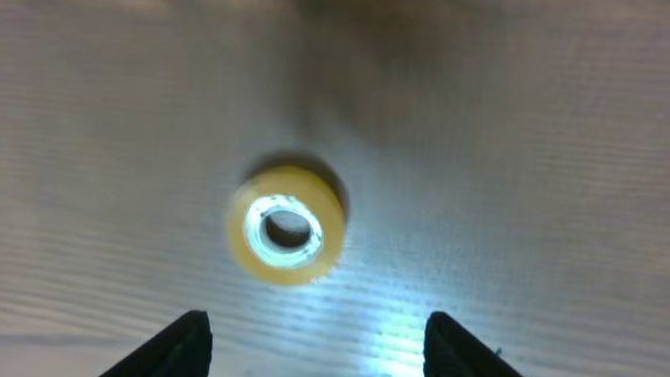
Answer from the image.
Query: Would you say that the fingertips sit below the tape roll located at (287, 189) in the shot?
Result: Yes
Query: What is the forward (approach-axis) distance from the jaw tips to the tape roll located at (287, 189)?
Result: 0.083 m
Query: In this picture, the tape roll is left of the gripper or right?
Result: Left
